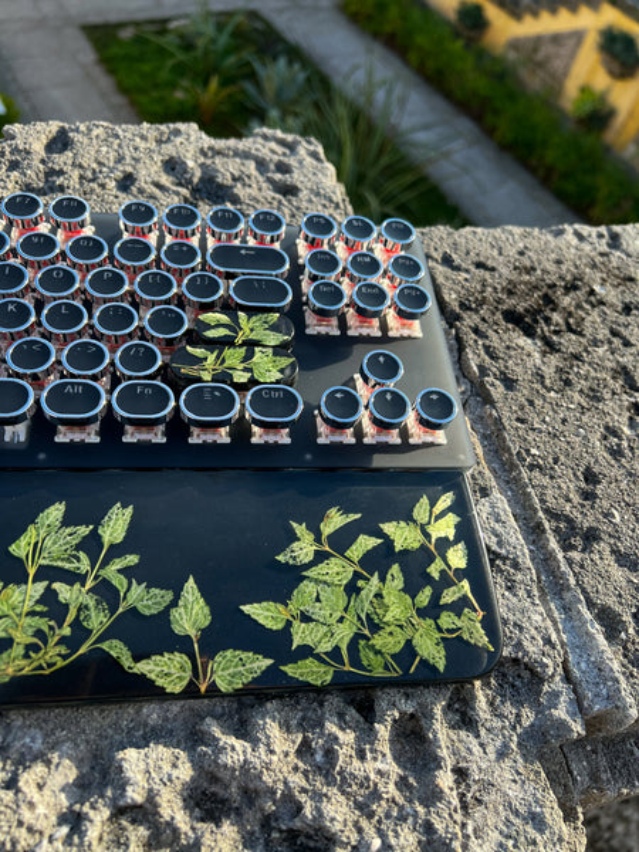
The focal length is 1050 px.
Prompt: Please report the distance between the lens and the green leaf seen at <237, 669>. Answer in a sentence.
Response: The camera sees the green leaf seen at <237, 669> at a depth of 0.384 m.

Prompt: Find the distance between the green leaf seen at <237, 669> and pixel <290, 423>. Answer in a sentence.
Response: The real-world distance between the green leaf seen at <237, 669> and pixel <290, 423> is approximately 0.101 m.

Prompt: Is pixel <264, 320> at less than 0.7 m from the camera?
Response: yes

